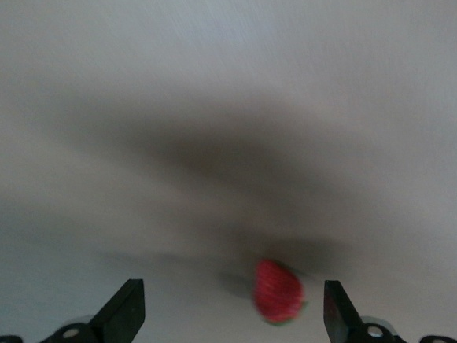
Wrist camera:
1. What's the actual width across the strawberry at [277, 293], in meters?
about 0.031 meters
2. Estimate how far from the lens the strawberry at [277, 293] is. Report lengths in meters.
about 0.183 meters
